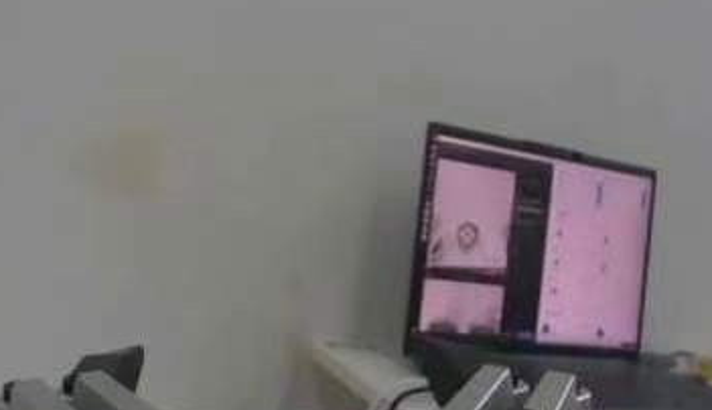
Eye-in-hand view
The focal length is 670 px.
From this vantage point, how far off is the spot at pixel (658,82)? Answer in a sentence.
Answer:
Seen from the camera, the spot at pixel (658,82) lies at a depth of 96.7 cm.
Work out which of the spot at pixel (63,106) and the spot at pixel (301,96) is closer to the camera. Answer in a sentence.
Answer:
Comparing how far the spot at pixel (63,106) and the spot at pixel (301,96) are from the camera, the nearer is the spot at pixel (63,106).
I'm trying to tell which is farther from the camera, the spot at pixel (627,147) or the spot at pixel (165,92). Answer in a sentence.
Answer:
Given the spot at pixel (627,147) and the spot at pixel (165,92), the farther one from the lens is the spot at pixel (627,147).
